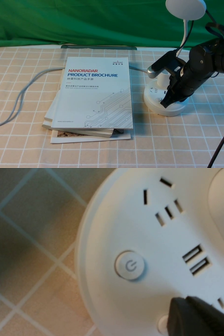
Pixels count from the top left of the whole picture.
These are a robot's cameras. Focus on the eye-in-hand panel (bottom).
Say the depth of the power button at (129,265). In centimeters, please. 11.5 cm
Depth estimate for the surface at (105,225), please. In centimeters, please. 11.2 cm
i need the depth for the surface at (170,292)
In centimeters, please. 12.3 cm
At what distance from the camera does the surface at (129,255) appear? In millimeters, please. 115 mm
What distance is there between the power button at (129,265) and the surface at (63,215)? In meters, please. 0.053 m
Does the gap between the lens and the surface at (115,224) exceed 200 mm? no
